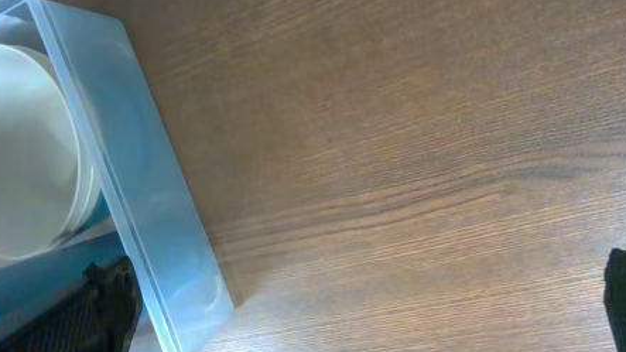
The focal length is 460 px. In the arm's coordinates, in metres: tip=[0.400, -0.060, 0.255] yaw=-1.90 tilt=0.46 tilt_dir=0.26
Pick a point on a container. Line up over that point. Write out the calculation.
Container: pixel (19, 20)
Going straight down, the gripper lands at: (453, 143)
Error right in the image: about -0.320 m
Error up in the image: about 0.092 m
Image right, in the arm's axes = (cos(yaw), sin(yaw)) = (cos(-1.90), sin(-1.90)) = (-0.323, -0.946)
Image up, in the arm's axes = (-sin(yaw), cos(yaw)) = (0.946, -0.323)
Move = error right * image right + error up * image up = -0.320 * (-0.323, -0.946) + 0.092 * (0.946, -0.323) = (0.190, 0.273) m
Goal = tip + move = (0.400, -0.060) + (0.190, 0.273) = (0.590, 0.213) m
Distance to move = sqrt(0.190^2 + 0.273^2) = 0.333 m
Lined up before the move (within 0.02 m)? 0.333 >= 0.02, so no
